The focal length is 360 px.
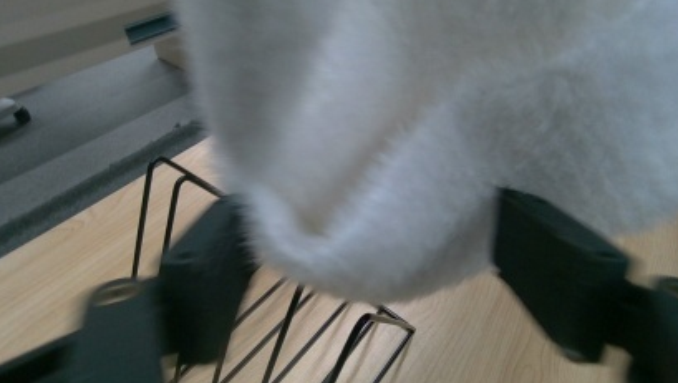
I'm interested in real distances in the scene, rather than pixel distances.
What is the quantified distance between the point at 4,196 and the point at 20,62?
45.9cm

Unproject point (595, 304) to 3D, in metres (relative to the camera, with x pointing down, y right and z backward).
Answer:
(0.020, 0.047, -0.065)

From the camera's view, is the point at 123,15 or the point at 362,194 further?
the point at 123,15

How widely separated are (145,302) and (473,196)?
7.4 cm

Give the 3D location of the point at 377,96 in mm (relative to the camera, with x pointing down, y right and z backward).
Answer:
(-23, 9, -89)

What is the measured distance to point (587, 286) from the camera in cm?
6.4

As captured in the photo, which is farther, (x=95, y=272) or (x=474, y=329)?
(x=95, y=272)

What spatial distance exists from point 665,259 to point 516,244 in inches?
17.10

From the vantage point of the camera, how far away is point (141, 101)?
160.8cm

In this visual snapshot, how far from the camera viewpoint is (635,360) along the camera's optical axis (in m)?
0.060

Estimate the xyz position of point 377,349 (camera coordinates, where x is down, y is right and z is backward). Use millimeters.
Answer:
(137, 33, -311)

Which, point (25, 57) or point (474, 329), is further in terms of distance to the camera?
point (25, 57)

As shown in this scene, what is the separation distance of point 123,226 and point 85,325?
0.393 m

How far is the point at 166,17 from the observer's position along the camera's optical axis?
4.365 ft

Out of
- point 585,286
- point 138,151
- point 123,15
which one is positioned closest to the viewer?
point 585,286

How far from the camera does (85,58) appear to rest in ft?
3.860

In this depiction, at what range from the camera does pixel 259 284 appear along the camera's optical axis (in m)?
0.350

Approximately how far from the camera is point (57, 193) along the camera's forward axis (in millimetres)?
1211

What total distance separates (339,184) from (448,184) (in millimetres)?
27

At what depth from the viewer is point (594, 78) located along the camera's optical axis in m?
0.079

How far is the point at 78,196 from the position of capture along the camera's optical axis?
3.956ft

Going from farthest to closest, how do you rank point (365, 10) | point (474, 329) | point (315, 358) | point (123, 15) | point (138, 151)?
point (138, 151) > point (123, 15) > point (474, 329) > point (315, 358) > point (365, 10)

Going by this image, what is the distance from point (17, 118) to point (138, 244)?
1589mm
